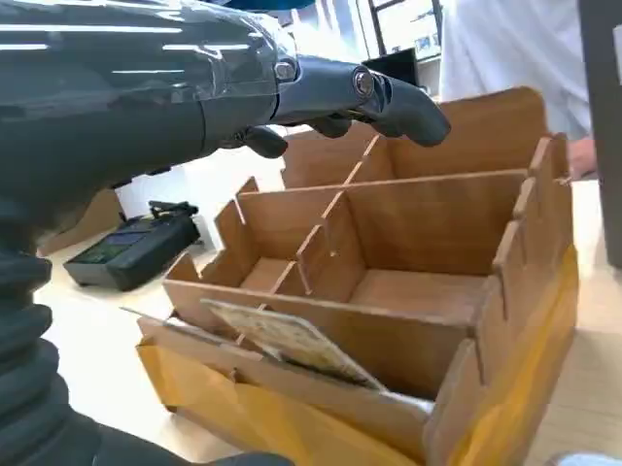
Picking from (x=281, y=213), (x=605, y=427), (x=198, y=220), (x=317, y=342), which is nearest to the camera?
(x=317, y=342)

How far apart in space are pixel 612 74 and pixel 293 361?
20.9cm

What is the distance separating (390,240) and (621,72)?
14.3 cm

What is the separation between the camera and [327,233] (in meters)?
0.23

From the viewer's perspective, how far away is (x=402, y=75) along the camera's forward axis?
8.875 feet

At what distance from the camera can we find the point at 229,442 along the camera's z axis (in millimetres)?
225

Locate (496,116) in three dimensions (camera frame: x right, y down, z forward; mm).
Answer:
(95, -60, 207)

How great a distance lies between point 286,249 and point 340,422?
160 mm

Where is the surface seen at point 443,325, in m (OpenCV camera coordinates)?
(0.044, 0.030, 0.134)

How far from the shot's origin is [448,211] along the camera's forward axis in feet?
0.65

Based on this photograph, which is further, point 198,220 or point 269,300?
point 198,220

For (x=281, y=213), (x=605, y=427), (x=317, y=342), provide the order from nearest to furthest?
(x=317, y=342)
(x=605, y=427)
(x=281, y=213)

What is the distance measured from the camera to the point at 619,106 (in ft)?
0.67

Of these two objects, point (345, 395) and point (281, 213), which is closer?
point (345, 395)

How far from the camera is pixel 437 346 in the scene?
0.14m

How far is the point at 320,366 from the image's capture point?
0.15 metres

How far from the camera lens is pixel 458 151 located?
0.753 feet

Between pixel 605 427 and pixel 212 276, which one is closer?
pixel 605 427

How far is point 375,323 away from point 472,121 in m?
0.13

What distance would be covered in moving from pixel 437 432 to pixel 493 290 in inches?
1.93

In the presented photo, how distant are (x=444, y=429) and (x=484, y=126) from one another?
15.9 centimetres

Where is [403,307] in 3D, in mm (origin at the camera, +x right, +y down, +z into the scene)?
(48, 38, 211)

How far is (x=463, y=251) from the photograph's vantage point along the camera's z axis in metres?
0.20
